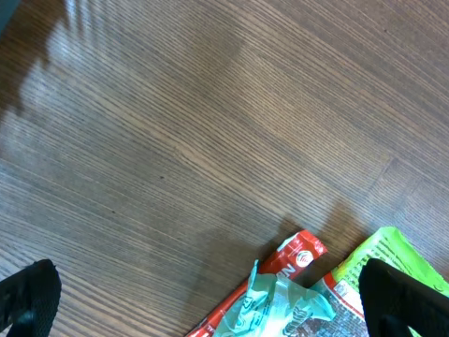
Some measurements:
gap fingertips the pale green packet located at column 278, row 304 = 144 mm
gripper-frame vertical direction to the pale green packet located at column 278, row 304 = down
